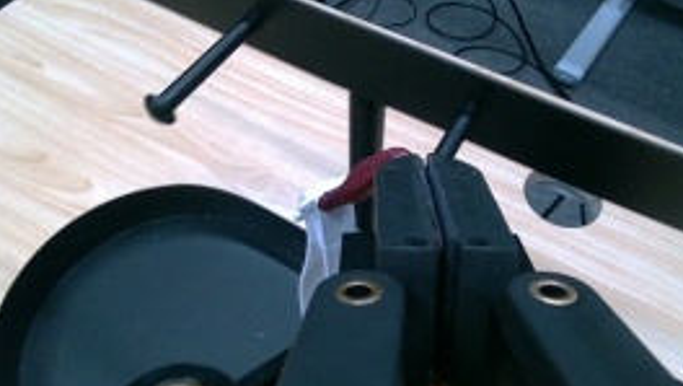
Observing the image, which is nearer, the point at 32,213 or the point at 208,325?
the point at 208,325

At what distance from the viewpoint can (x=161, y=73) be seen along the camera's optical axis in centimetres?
42.1

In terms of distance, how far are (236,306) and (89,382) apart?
3.07 inches

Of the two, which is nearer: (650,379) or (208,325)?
(650,379)

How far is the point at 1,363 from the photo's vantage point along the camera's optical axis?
27.3 cm

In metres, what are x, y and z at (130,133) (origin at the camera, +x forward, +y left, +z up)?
(0.387, 0.141, 0.040)

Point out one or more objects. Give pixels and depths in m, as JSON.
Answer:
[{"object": "bar", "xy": [477, 94], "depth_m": 0.137}]

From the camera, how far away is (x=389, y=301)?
7.1 cm

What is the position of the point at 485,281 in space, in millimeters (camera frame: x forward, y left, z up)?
(79, -20, -12)

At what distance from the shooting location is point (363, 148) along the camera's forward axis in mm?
185

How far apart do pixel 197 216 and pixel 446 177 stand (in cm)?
25.9

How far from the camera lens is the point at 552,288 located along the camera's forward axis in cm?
7.3

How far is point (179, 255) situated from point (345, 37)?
215 mm

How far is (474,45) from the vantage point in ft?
4.678

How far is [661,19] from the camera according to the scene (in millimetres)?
1473

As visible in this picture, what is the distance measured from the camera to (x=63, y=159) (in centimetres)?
37.4

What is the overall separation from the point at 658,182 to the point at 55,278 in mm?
297

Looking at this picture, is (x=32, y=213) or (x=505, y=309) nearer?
(x=505, y=309)
